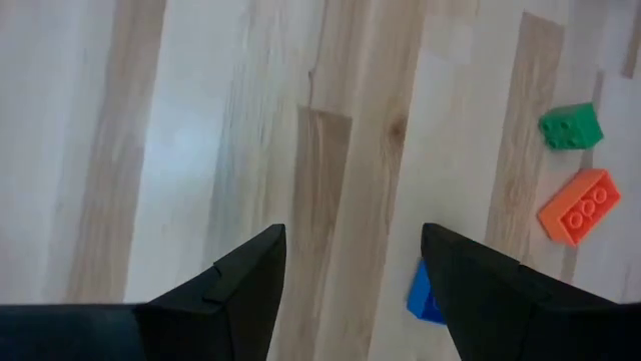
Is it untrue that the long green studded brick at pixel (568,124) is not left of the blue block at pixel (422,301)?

no

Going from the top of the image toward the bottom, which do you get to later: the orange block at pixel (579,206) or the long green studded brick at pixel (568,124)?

the orange block

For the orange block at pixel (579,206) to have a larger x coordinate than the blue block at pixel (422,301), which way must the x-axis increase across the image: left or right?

right

